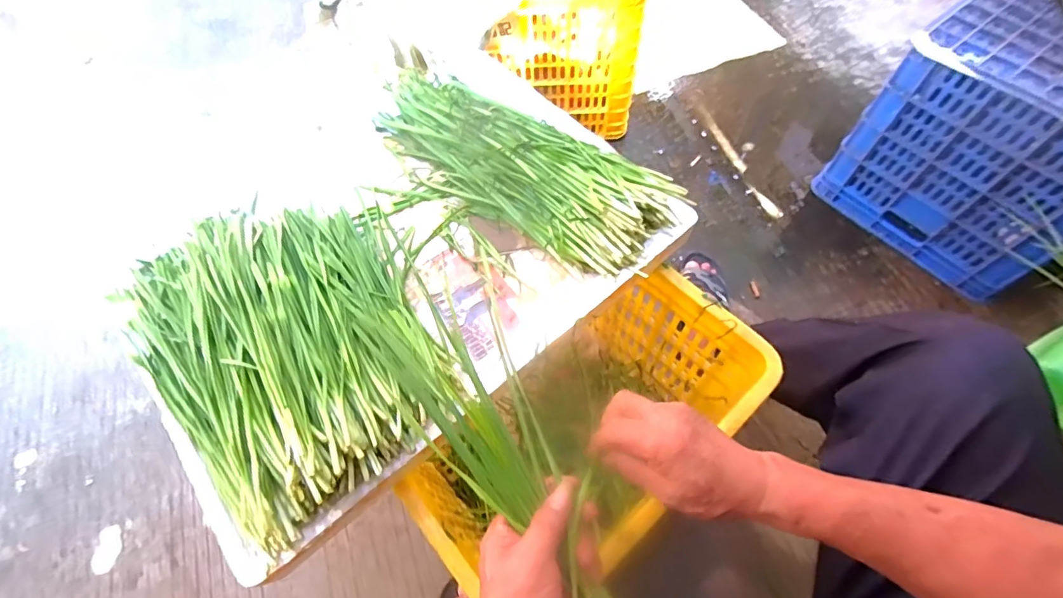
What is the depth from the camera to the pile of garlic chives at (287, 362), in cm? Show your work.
Opposite edges: (205, 218), (367, 481)
Physical span parallel to the image plane ~ 31.6 cm
Apparent span = sqrt((367 - 205)**2 + (481 - 218)**2) = 309 px
Focal length ~ 480 px
Depth = focal length * physical span / apparent span = 480 * 31.6 / 309 = 49.1 cm
